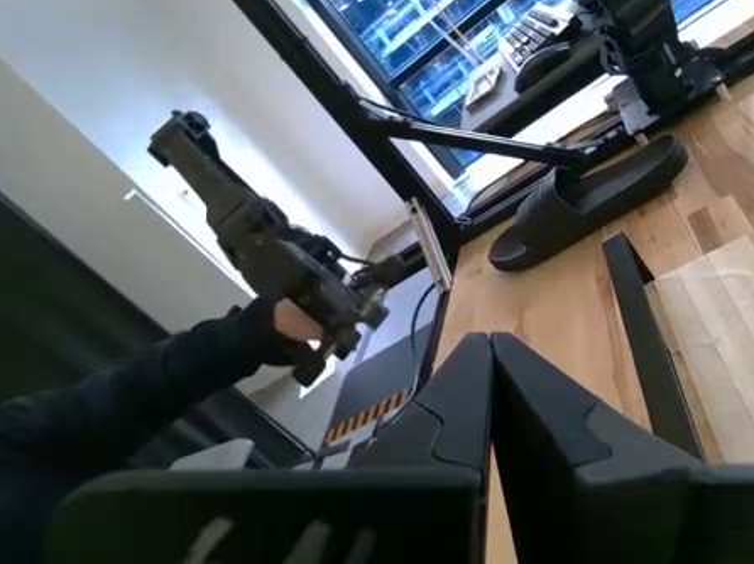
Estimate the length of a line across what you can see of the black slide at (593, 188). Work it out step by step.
Real size ≈ 25.7 cm
Endpoints: (488, 252), (676, 140)
Size in pixels = √((676 − 488)² + (252 − 140)²) = 219 px
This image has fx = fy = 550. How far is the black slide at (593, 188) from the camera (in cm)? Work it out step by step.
Depth = focal length × real size / size in pixels = 550 × 25.7 / 219 = 64.5 cm
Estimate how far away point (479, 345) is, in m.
0.097
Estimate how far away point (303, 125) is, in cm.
332.5
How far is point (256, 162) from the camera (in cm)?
344.1
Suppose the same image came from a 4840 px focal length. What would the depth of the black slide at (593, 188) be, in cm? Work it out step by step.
Depth = focal length × real size / size in pixels = 4840 × 25.7 / 219 = 568.0 cm
